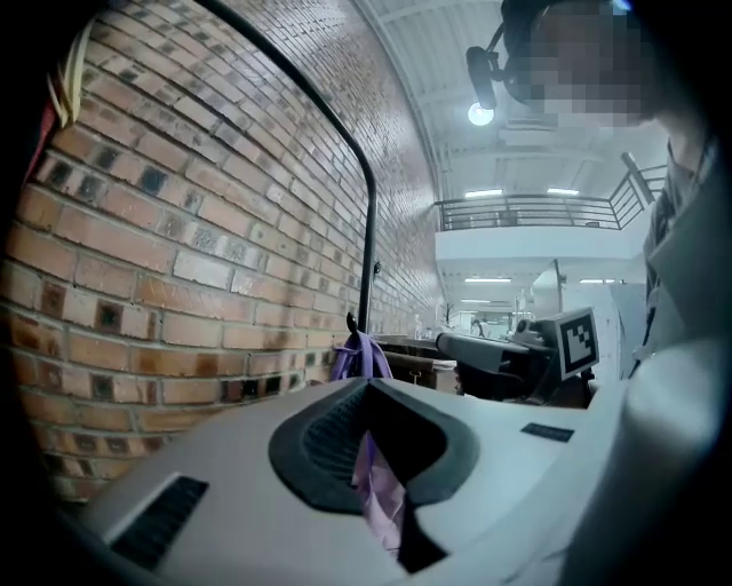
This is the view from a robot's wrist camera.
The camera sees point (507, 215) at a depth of 10.4 feet.
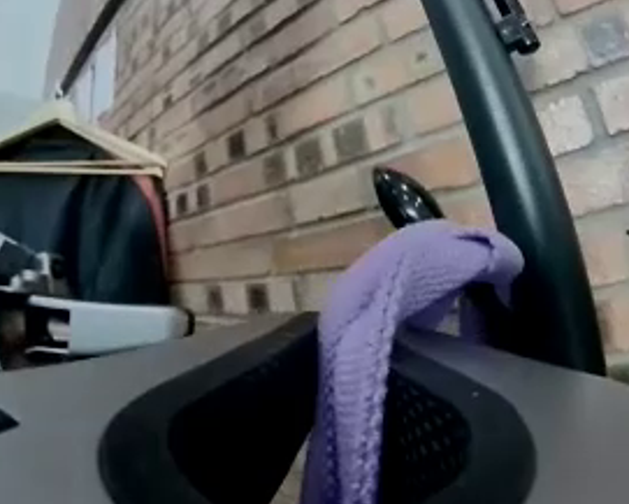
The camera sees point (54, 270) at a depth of 0.9 feet.
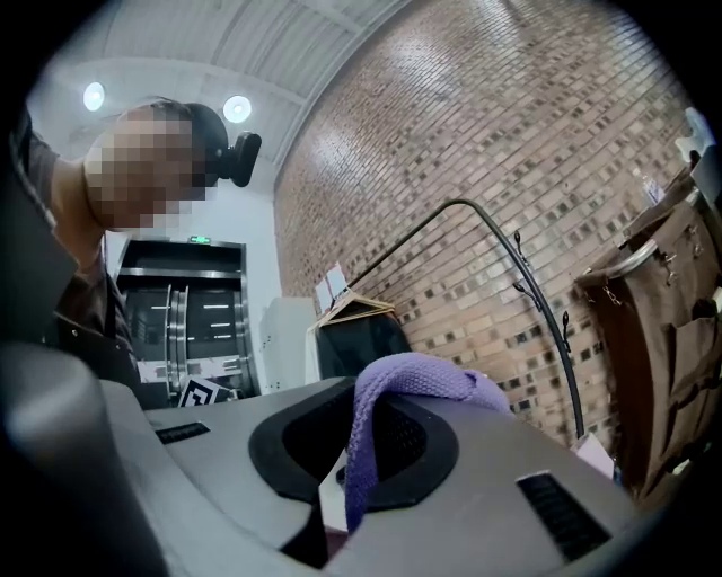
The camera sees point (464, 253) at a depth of 2.5 feet.
